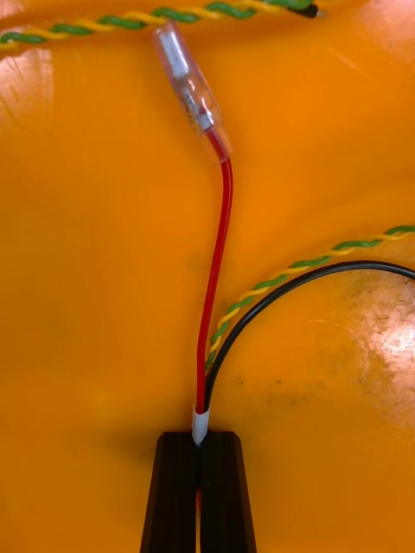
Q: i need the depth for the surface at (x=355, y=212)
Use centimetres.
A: 7.1 cm
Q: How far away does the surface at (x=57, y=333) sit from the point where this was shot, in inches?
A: 3.2 in
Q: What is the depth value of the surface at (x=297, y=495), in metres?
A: 0.106 m
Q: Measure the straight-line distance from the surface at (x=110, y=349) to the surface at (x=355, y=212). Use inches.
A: 2.5 in
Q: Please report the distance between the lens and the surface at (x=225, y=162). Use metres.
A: 0.065 m
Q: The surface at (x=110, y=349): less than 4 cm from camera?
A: no
